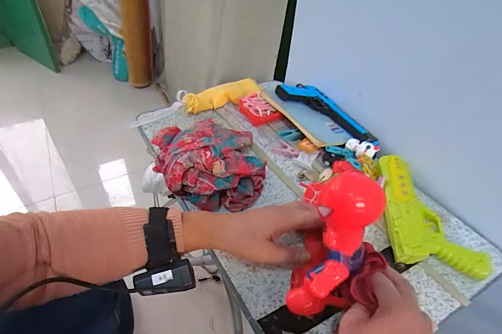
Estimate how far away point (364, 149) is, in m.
0.573
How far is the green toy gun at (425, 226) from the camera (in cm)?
49.0
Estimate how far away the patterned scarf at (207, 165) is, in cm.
52.5
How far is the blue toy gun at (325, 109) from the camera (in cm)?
64.2
